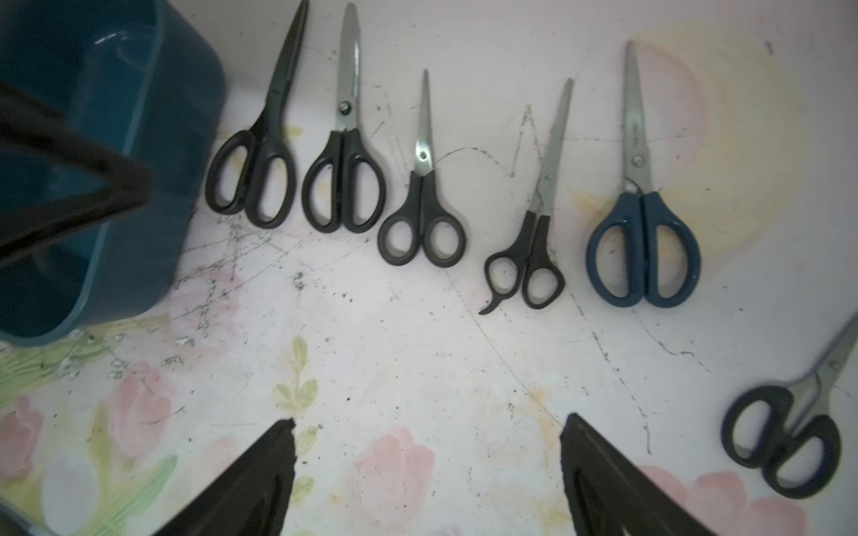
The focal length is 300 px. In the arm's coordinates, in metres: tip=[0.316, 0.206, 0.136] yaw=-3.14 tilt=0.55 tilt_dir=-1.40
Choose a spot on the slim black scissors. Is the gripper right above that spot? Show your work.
Slim black scissors: pixel (421, 213)
Where the gripper would land: (444, 354)
Gap right in the picture ≈ -0.017 m
Gap up in the picture ≈ 0.096 m
Picture right, in the arm's axes = (cos(yaw), sin(yaw)) = (cos(-3.14), sin(-3.14)) = (-1.000, -0.002)
Picture up, in the arm's axes = (-sin(yaw), cos(yaw)) = (0.002, -1.000)
Move = gap right × picture right + gap up × picture up = -0.017 × (-1.000, -0.002) + 0.096 × (0.002, -1.000) = (0.017, -0.096) m
Goal = tip + move = (0.316, 0.206) + (0.017, -0.096) = (0.333, 0.110) m
Length of the move = √(0.017² + (-0.096)²) = 0.097 m
Lined up (within 0.02 m)? 0.097 ≥ 0.02, so no
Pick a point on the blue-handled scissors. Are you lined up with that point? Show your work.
Blue-handled scissors: pixel (639, 213)
Where the gripper would land: (444, 354)
Gap right in the picture ≈ 0.128 m
Gap up in the picture ≈ 0.091 m
Picture right, in the arm's axes = (cos(yaw), sin(yaw)) = (cos(-3.14), sin(-3.14)) = (-1.000, -0.002)
Picture up, in the arm's axes = (-sin(yaw), cos(yaw)) = (0.002, -1.000)
Move = gap right × picture right + gap up × picture up = 0.128 × (-1.000, -0.002) + 0.091 × (0.002, -1.000) = (-0.128, -0.091) m
Goal = tip + move = (0.316, 0.206) + (-0.128, -0.091) = (0.188, 0.115) m
Length of the move = √((-0.128)² + (-0.091)²) = 0.157 m
Lined up (within 0.02 m)? 0.157 ≥ 0.02, so no
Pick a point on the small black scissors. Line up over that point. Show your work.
Small black scissors: pixel (263, 144)
Where the gripper would land: (444, 354)
Gap right in the picture ≈ -0.143 m
Gap up in the picture ≈ 0.149 m
Picture right, in the arm's axes = (cos(yaw), sin(yaw)) = (cos(-3.14), sin(-3.14)) = (-1.000, -0.002)
Picture up, in the arm's axes = (-sin(yaw), cos(yaw)) = (0.002, -1.000)
Move = gap right × picture right + gap up × picture up = -0.143 × (-1.000, -0.002) + 0.149 × (0.002, -1.000) = (0.143, -0.149) m
Goal = tip + move = (0.316, 0.206) + (0.143, -0.149) = (0.459, 0.057) m
Length of the move = √(0.143² + (-0.149)²) = 0.207 m
Lined up to begin with (within 0.02 m)? 0.207 ≥ 0.02, so no
